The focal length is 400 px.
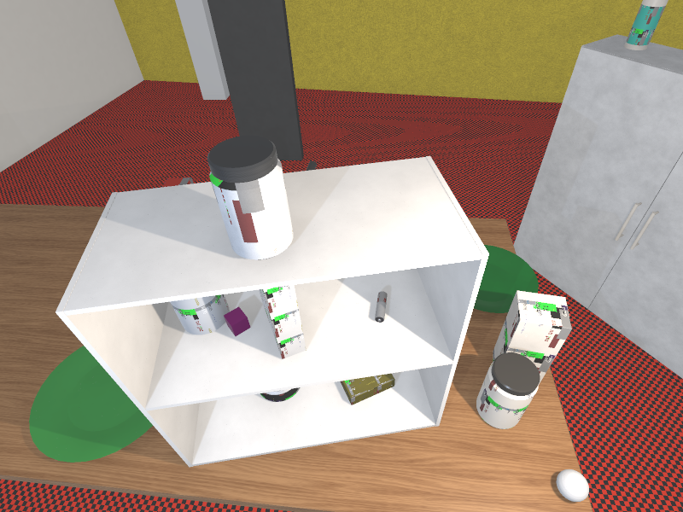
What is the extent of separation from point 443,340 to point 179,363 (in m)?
0.37

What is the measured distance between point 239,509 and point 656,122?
1.83 m

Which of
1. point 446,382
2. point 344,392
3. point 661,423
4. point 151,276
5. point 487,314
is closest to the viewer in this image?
point 151,276

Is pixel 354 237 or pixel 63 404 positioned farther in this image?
pixel 63 404

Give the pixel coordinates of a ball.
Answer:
[572,485]

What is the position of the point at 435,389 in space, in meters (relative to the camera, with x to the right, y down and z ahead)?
(0.154, 0.219, 0.655)

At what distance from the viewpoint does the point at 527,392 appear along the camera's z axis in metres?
0.60

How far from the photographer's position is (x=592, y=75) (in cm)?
139.6

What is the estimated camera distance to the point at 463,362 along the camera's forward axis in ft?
2.55

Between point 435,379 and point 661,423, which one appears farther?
point 661,423

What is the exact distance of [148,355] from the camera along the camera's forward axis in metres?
0.55

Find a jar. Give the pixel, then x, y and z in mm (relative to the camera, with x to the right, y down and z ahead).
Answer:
[251,195], at (-80, -53, 355)

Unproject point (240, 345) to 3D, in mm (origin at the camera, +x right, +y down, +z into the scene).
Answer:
(-147, 129, 581)

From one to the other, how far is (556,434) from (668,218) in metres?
1.11

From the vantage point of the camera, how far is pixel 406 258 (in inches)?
16.08

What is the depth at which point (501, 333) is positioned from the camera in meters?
0.73

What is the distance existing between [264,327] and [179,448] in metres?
0.23

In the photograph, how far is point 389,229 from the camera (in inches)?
17.38

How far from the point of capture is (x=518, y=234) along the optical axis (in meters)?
1.98

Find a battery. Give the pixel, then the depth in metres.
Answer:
[381, 306], 0.602 metres
